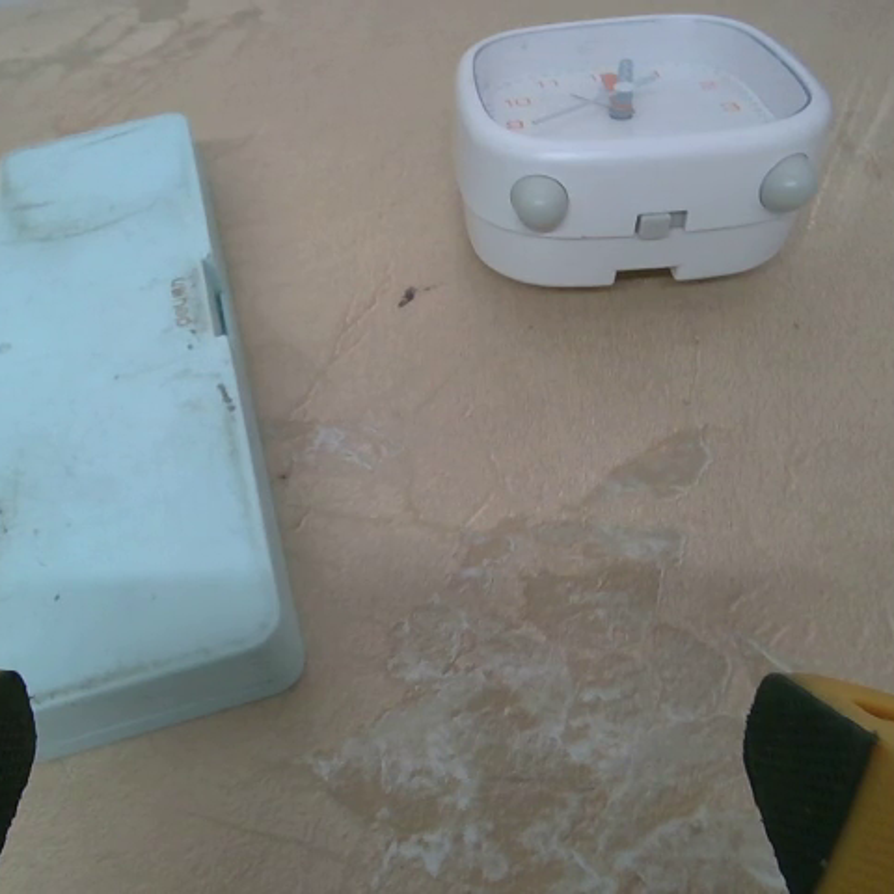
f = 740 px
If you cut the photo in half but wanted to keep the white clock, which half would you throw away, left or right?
left
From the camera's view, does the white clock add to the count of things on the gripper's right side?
yes
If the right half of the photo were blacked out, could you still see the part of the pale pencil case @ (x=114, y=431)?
yes
